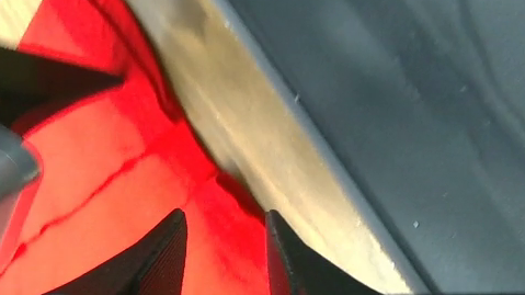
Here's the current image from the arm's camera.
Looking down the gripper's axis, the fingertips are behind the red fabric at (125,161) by 94 mm.
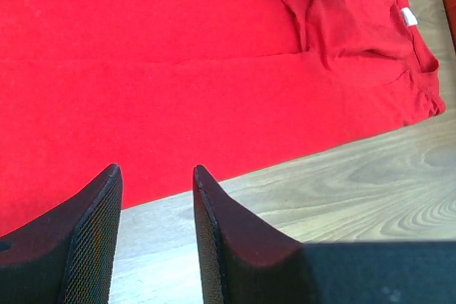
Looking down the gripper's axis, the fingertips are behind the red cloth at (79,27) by 169 mm.
